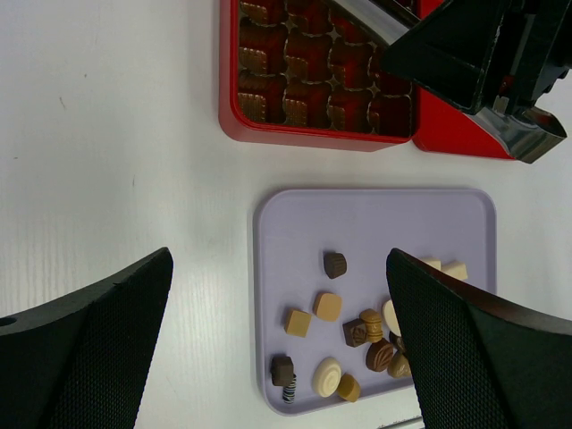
Looking at the image, how far left or right of the fingertips is the lilac tray seen at [448, 225], in millimetres? Answer in JSON. Count right as positive.
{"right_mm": 198}

sideways offset the red box seen at [441, 129] vs gripper
In millimetres, please. Answer in JSON. Use signs: + is right.
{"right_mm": 189}

How far off is the red box seen at [441, 129] from whoever took this picture, in millimetres? Answer in JSON.
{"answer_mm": 412}

Camera-to-lilac tray seen at [448, 225] range, in millimetres? Answer in JSON.
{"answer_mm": 418}

